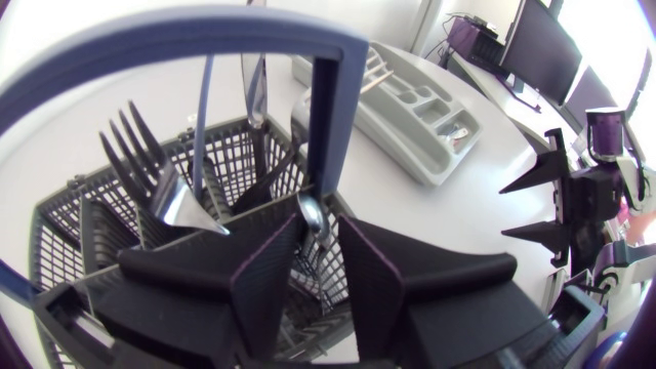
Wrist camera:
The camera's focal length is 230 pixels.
Judging by depth only, is the surface at column 199, row 62 nearer to the viewer than the surface at column 436, row 229? (yes/no)
No.
Tell me how far into the scene the surface at column 500, row 182 sits, measured from the camera.
35.4 centimetres.
So which is further, the surface at column 343, row 190 or the surface at column 292, row 76?
The surface at column 292, row 76.
Guess how far the surface at column 373, row 244 is from the lens.
6.5 centimetres.
